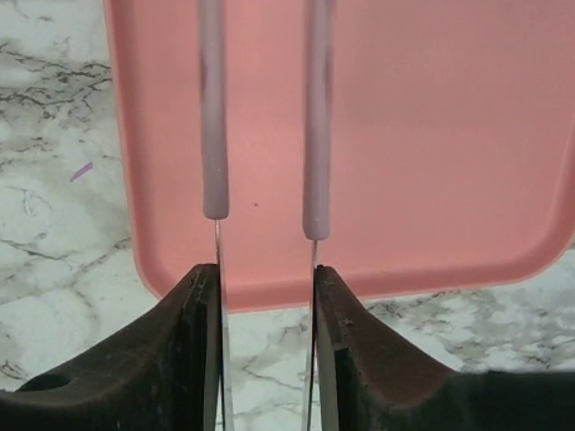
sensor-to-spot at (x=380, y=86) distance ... 9.4 inches
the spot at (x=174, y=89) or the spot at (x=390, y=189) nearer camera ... the spot at (x=174, y=89)
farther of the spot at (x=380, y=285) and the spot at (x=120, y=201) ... the spot at (x=380, y=285)
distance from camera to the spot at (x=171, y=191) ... 9.5 inches
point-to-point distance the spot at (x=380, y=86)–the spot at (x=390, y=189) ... 2.0 inches
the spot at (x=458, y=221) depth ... 10.9 inches
